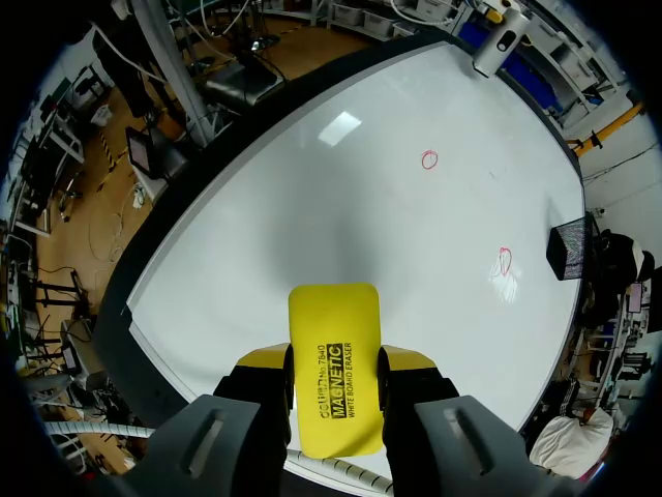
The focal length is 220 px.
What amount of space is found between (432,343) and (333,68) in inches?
15.21

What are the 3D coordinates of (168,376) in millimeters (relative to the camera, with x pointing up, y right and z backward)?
(-132, -180, -153)

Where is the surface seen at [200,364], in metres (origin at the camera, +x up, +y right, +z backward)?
(-0.109, -0.133, -0.163)

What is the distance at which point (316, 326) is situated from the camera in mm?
101

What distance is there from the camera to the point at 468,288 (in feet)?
0.66

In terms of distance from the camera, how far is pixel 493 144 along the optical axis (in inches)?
9.77

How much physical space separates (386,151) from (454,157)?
0.316ft

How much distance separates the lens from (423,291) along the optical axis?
0.20 metres

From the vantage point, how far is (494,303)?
0.20m

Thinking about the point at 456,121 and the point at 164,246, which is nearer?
the point at 164,246

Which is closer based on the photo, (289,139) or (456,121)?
(289,139)

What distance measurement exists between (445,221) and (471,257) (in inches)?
1.99

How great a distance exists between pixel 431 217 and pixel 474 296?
0.325 ft

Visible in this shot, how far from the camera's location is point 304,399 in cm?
8.7

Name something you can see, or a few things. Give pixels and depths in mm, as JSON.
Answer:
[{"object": "eraser", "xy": [333, 367], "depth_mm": 92}]

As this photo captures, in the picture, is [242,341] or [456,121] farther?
[456,121]

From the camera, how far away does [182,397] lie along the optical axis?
0.15 meters

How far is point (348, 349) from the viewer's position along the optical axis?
96mm
